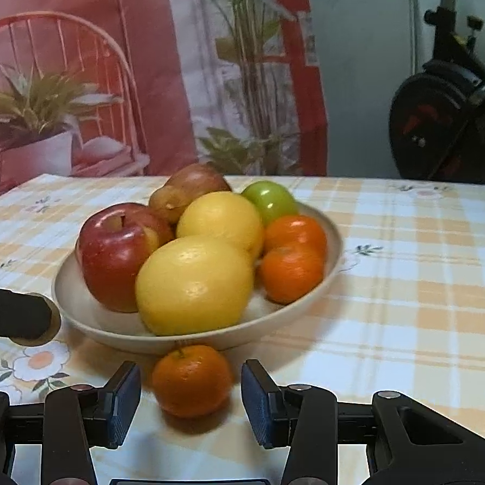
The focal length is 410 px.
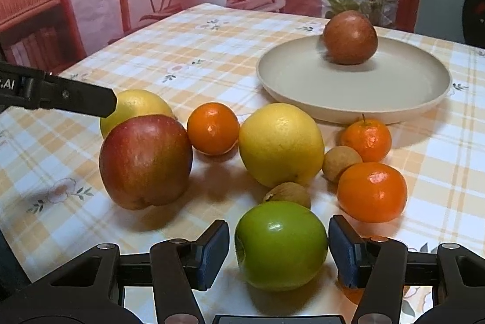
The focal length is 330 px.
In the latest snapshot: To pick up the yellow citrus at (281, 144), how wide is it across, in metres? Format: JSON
{"answer_m": 0.054}

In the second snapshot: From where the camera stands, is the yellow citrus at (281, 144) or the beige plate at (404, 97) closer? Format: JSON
{"answer": "yellow citrus"}

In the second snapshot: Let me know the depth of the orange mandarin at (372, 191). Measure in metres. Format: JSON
{"answer_m": 0.182}

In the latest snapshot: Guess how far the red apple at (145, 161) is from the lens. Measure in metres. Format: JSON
{"answer_m": 0.188}

